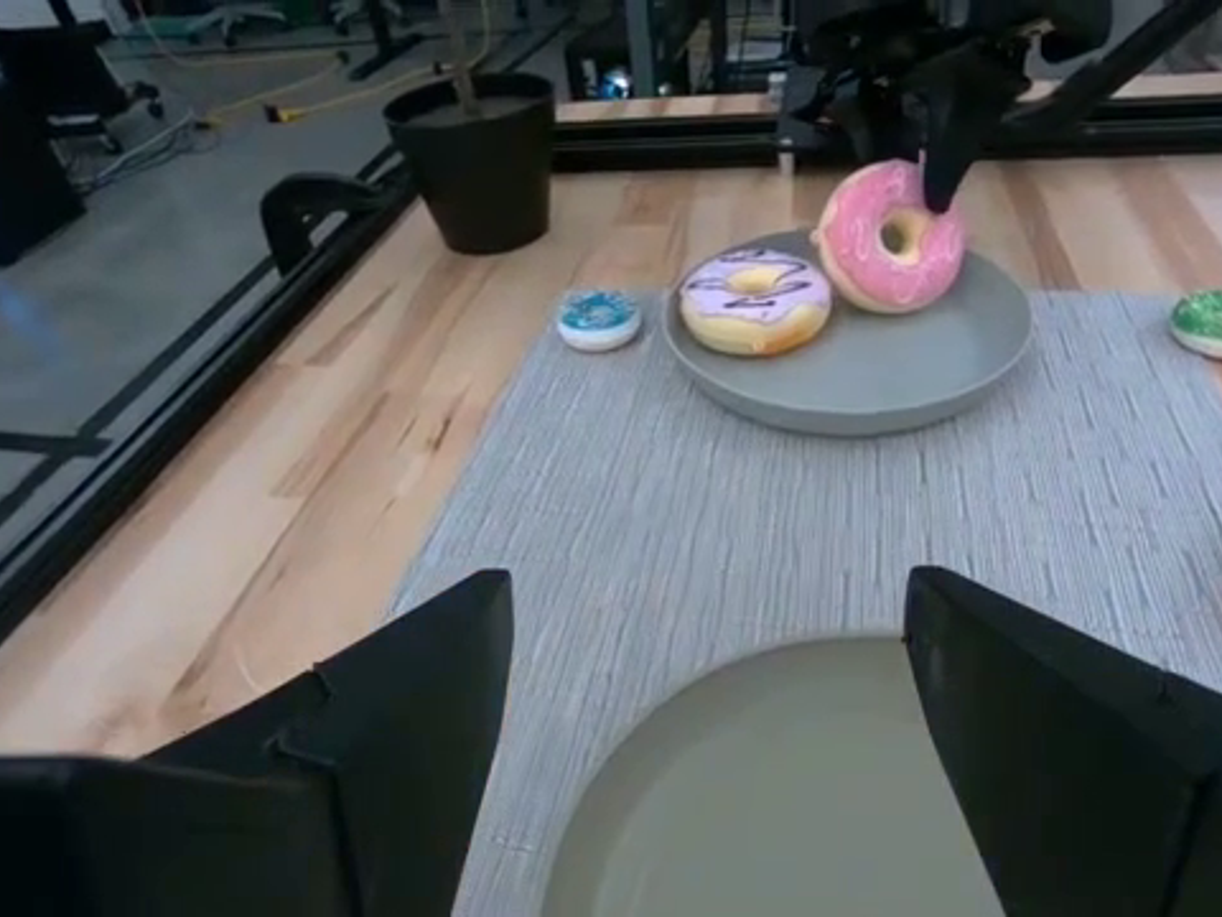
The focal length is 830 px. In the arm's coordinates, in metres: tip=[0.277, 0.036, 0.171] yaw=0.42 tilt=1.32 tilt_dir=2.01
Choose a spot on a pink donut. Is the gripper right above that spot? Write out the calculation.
Pink donut: pixel (892, 281)
Going straight down, the gripper lands: below the image
Error right in the image: about 0.116 m
Error up in the image: about 0.347 m
Image right, in the arm's axes = (cos(yaw), sin(yaw)) = (cos(0.42), sin(0.42)) = (0.913, 0.408)
Image up, in the arm's axes = (-sin(yaw), cos(yaw)) = (-0.408, 0.913)
Move = error right * image right + error up * image up = 0.116 * (0.913, 0.408) + 0.347 * (-0.408, 0.913) = (-0.036, 0.364) m
Goal = tip + move = (0.277, 0.036) + (-0.036, 0.364) = (0.241, 0.400) m
Distance to move = sqrt((-0.036)^2 + 0.364^2) = 0.366 m
Lined up (within 0.02 m)? 0.366 >= 0.02, so no
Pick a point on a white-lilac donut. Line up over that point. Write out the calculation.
White-lilac donut: pixel (754, 296)
Going straight down, the gripper lands: below the image
Error right in the image: about 0.042 m
Error up in the image: about 0.341 m
Image right, in the arm's axes = (cos(yaw), sin(yaw)) = (cos(0.42), sin(0.42)) = (0.913, 0.408)
Image up, in the arm's axes = (-sin(yaw), cos(yaw)) = (-0.408, 0.913)
Move = error right * image right + error up * image up = 0.042 * (0.913, 0.408) + 0.341 * (-0.408, 0.913) = (-0.101, 0.328) m
Goal = tip + move = (0.277, 0.036) + (-0.101, 0.328) = (0.176, 0.364) m
Distance to move = sqrt((-0.101)^2 + 0.328^2) = 0.343 m
Already lined up (within 0.02 m)? 0.343 >= 0.02, so no
